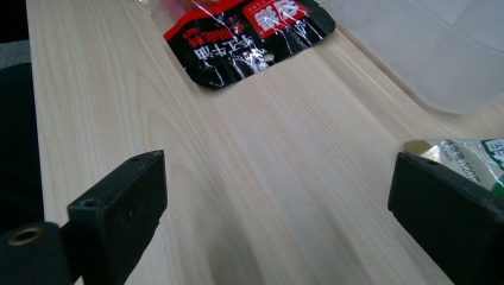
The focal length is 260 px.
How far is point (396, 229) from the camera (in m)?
0.122
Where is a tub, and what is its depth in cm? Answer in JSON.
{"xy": [439, 54], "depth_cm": 13.0}
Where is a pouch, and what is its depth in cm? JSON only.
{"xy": [250, 36], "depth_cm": 19.0}
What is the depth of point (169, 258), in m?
0.121
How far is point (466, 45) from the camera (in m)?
0.117
